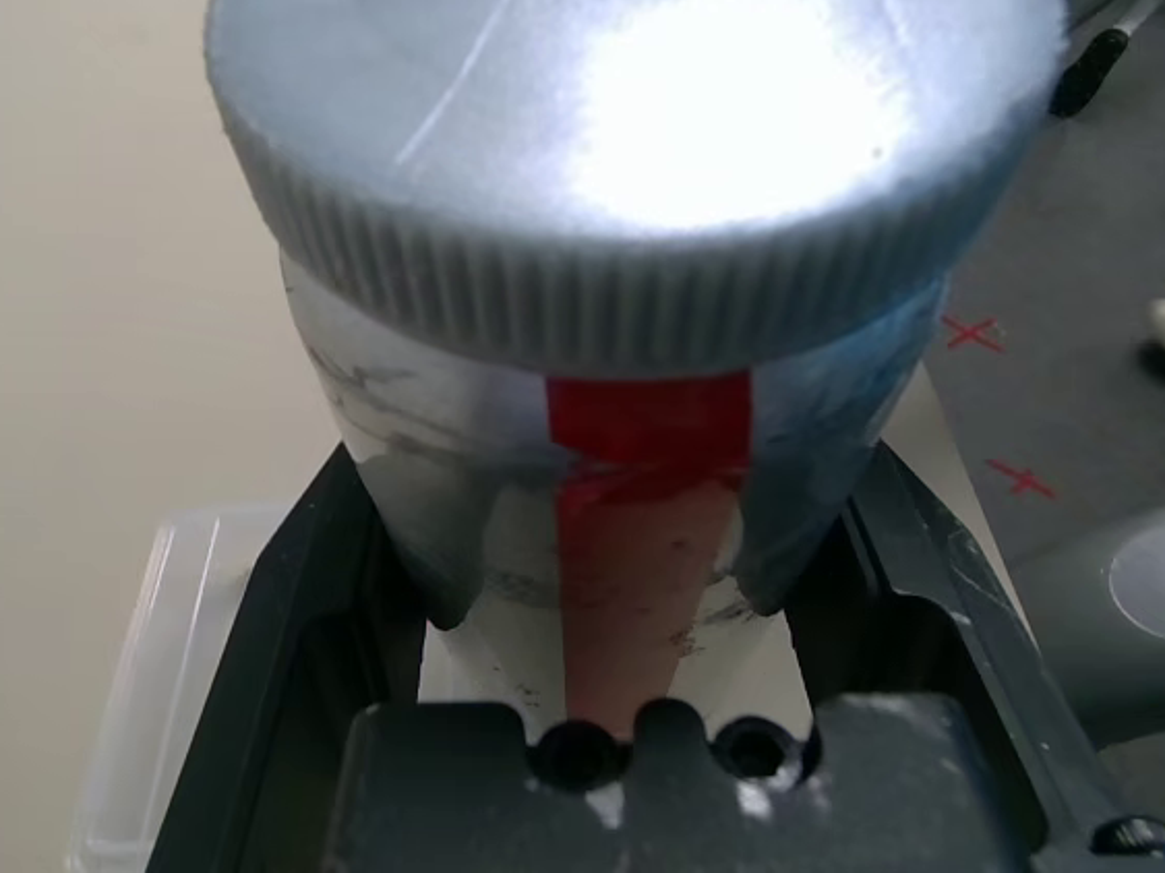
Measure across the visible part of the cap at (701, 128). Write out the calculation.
Actual span: about 4.7 cm
Endpoints: (228, 128), (1031, 128)
Apparent span = 1031 - 228 = 803 px
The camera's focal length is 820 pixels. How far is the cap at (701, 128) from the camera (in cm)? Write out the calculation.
Distance from the camera = focal length * actual span / apparent span = 820 * 4.7 / 803 = 4.8 cm
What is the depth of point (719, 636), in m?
0.087
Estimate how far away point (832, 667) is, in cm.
8.8
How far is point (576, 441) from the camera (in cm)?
5.7
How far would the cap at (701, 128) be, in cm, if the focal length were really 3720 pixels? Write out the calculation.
Distance from the camera = focal length * actual span / apparent span = 3720 * 4.7 / 803 = 21.8 cm
